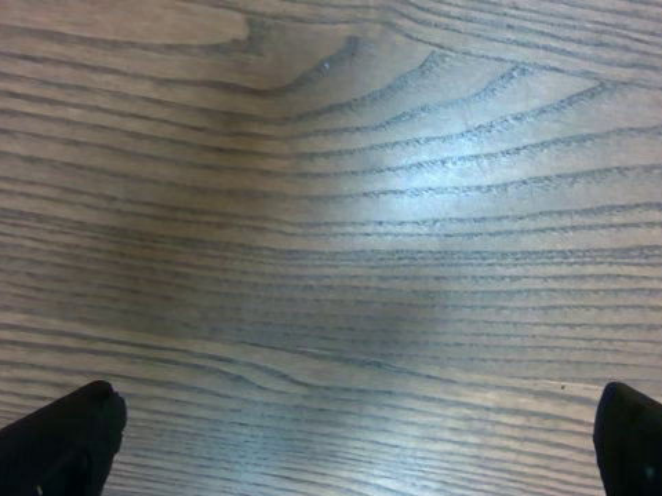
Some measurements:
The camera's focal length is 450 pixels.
[INFO] the point at (403, 364) range from camera (centimetres): 18
[INFO] the point at (77, 203) camera depth (centimetres): 17
[INFO] d(the point at (643, 241), the point at (542, 134)) (centimetres): 6
[INFO] distance from camera to the point at (331, 141) (centimetres): 16
[INFO] depth at the point at (440, 338) (centimetres): 17
[INFO] the point at (643, 241) observed depth (centimetres): 17
